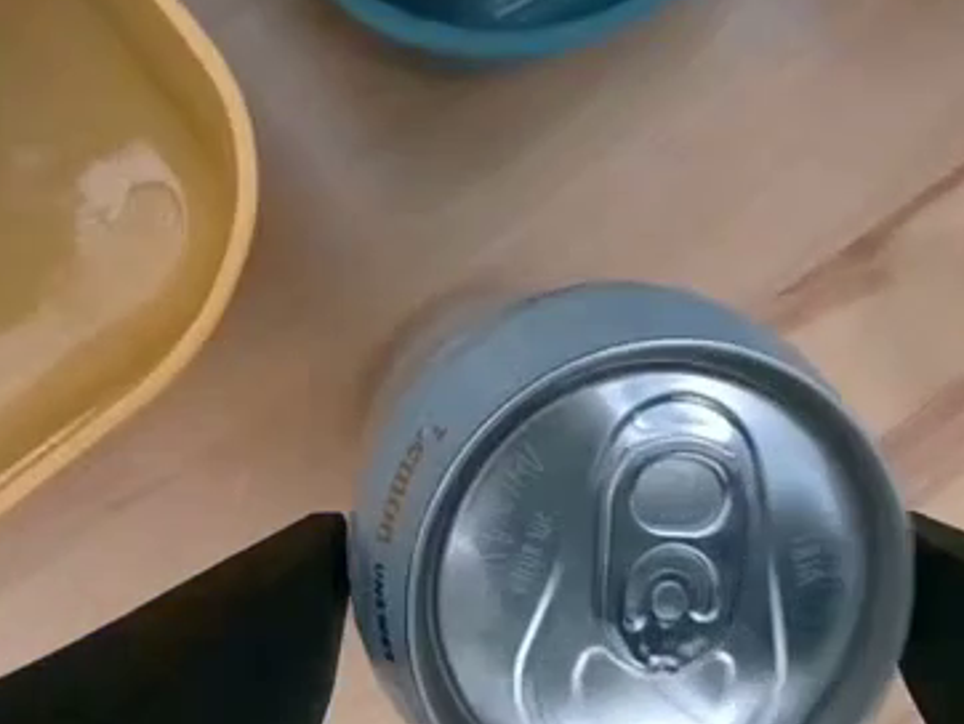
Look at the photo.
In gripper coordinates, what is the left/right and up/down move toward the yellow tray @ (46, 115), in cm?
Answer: Move 11.2 cm left and 5.1 cm up.
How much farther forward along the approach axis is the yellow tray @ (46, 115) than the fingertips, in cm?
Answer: Approximately 9.3 cm.
